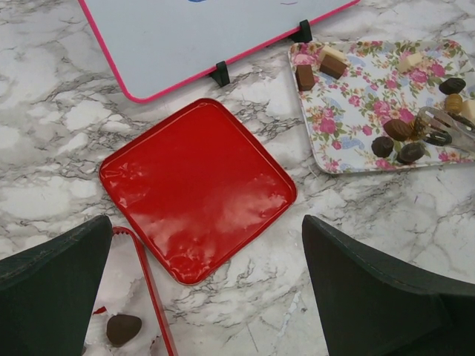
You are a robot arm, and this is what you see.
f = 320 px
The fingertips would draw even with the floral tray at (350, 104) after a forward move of 30.1 cm.
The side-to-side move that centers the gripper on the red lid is 1.8 cm left.
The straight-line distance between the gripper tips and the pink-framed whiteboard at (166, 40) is 31.6 cm.
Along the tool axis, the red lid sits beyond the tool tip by 16.7 cm.
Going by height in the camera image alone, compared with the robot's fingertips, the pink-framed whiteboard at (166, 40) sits higher.
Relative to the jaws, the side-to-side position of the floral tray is 19.7 cm right.
